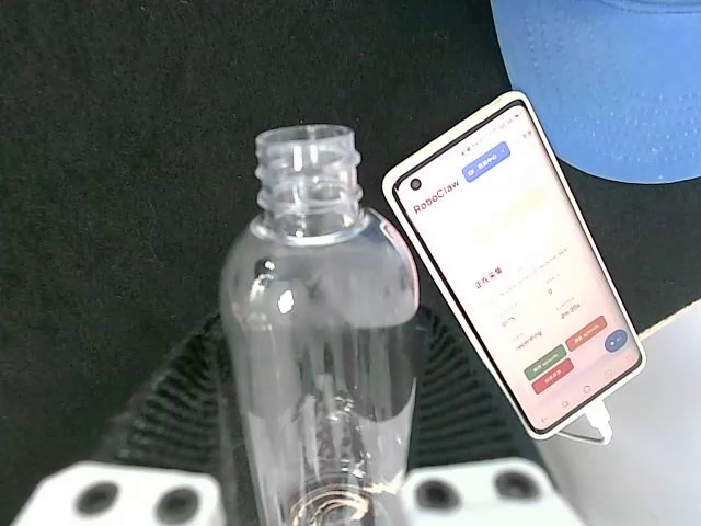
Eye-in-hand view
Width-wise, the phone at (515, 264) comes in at 7cm.
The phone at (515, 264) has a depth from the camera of 23cm.
